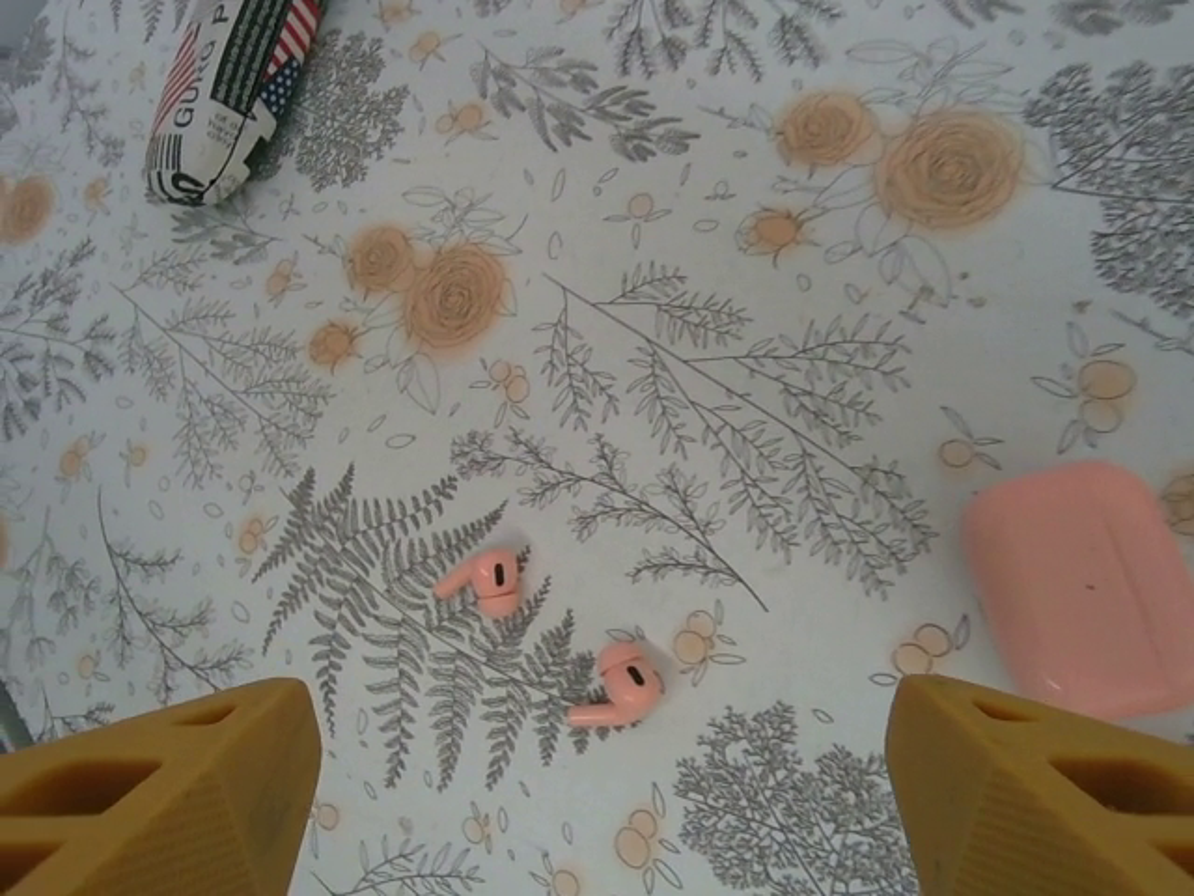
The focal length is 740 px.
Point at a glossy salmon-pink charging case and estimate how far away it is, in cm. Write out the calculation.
Position in the image: (1079, 570)
Endpoints: (1047, 472), (1128, 716)
Size in pixels = √((1128 - 1047)² + (716 - 472)²) = 257 px
Actual size ≈ 5.8 cm
Distance from the camera = focal length × actual size / size in pixels = 740 × 5.8 / 257 = 16.7 cm
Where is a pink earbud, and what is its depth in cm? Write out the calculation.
Position in the image: (631, 682)
Endpoints: (604, 724), (642, 652)
Size in pixels = √((642 - 604)² + (724 - 652)²) = 81 px
Actual size ≈ 2.5 cm
Distance from the camera = focal length × actual size / size in pixels = 740 × 2.5 / 81 = 22.8 cm
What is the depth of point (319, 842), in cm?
24.9
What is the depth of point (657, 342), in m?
0.245
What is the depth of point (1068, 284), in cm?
20.5
